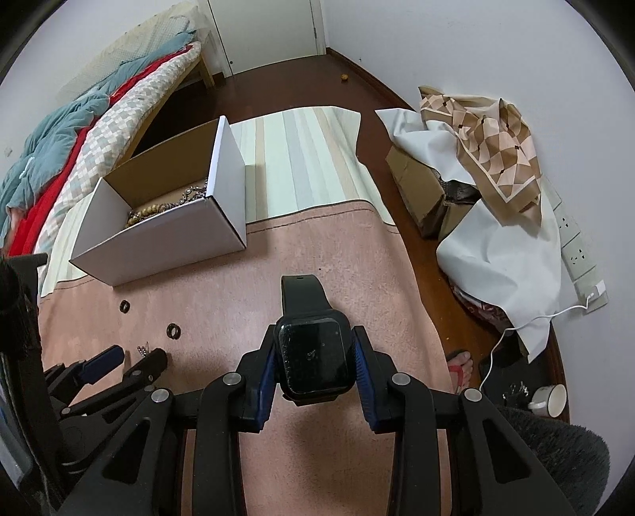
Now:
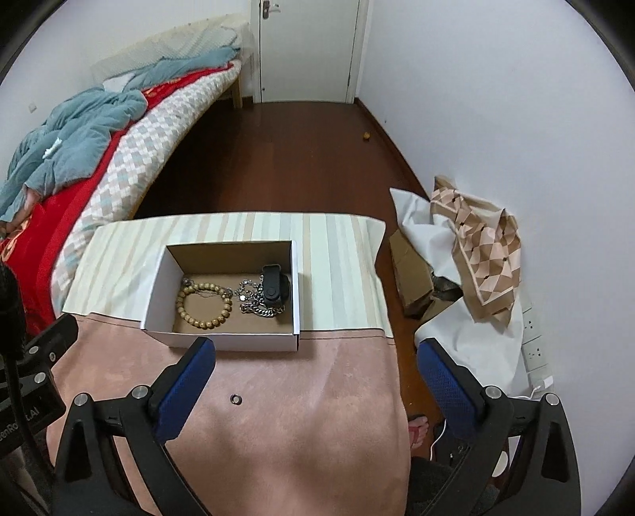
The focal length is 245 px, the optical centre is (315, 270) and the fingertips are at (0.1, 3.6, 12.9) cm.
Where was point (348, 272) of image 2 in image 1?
[311, 149]
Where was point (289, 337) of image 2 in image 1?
[205, 202]
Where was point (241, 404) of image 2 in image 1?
[180, 336]
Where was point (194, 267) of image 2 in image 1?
[137, 195]
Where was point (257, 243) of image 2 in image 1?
[183, 134]
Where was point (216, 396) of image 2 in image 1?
[153, 334]
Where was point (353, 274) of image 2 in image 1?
[317, 150]
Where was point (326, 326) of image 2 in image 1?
[285, 210]
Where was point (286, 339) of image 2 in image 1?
[204, 207]
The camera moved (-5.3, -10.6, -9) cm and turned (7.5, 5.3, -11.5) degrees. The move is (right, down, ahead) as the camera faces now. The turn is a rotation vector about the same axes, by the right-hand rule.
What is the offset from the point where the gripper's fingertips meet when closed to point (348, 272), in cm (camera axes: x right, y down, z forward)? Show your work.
In image 1: (311, 149)
Lens distortion: too large to triangulate
Estimated depth ≈ 36.1 cm
Right of the camera = (x − centre x) × depth / focal length = (348 − 315) × 36.1 / 245 = 4.9 cm
Down from the camera = (y − centre y) × depth / focal length = (272 − 270) × 36.1 / 245 = 0.3 cm
From the fingertips = (right, down, depth) − fingertips = (4.9, 0.3, 36.1) − (0.1, 3.6, 12.9) = (4.8, -3.3, 23.2) cm
Would the fingertips close on that exact spot? no
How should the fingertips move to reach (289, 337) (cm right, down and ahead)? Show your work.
In image 1: (205, 202)
Lens distortion: noticeable, but triangulation still works here
With the camera's turn undone = (205, 202) rotated by (-7.5, -5.3, 11.5) degrees = (194, 210)
Shift in y = 210 − 337 = -127 px
Pixels from centre = 210 − 270 = -60 px
Depth = (focal length × move down − pixels from centre × move ahead) / shift = (245 × (-10.6) − (-60) × (-9)) / (-127) = (-2597 − 540) / (-127) = -3137 / (-127) = 24.7 cm
Right of the camera ≈ -2.7 cm
Down from the camera ≈ 7.0 cm
From the fingertips = (right, down, depth) − fingertips = (-2.7, 7.0, 24.7) − (0.1, 3.6, 12.9) = (-2.8, 3.4, 11.8) cm
Would the fingertips close on that exact spot? no
